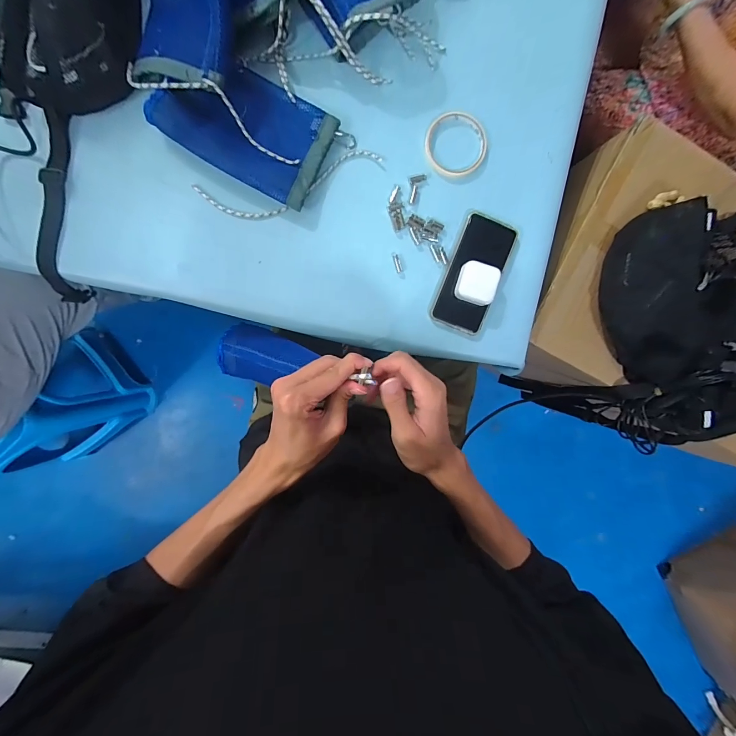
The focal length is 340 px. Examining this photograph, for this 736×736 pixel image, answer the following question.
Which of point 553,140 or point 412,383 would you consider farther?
point 553,140

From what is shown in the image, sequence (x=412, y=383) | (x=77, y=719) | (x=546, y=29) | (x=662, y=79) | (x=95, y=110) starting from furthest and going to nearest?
1. (x=662, y=79)
2. (x=546, y=29)
3. (x=95, y=110)
4. (x=412, y=383)
5. (x=77, y=719)

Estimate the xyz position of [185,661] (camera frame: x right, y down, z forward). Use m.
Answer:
(-0.123, 0.197, 0.229)

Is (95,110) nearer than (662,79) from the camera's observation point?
Yes

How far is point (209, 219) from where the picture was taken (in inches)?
18.45

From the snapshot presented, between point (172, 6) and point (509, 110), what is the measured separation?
47.0cm

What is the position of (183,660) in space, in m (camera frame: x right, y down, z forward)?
(-0.124, 0.196, 0.228)

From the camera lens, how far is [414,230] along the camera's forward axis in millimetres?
493

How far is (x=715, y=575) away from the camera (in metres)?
1.235

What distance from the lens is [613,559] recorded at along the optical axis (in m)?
1.461

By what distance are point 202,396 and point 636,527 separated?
1802 mm

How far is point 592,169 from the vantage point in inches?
23.46

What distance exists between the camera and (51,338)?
692 millimetres

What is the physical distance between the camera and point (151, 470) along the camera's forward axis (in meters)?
1.274

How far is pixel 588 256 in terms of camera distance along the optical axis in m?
0.554

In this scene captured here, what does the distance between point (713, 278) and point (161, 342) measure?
4.687ft

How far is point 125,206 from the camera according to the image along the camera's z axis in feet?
1.514

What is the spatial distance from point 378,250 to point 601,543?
166.0cm

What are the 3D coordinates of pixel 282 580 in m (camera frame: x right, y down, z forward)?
(-0.073, 0.181, 0.290)

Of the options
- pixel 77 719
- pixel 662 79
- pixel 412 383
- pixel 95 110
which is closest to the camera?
pixel 77 719

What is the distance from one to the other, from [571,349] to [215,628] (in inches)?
23.06

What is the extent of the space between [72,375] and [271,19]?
1.254 metres

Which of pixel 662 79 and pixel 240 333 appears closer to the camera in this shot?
pixel 240 333
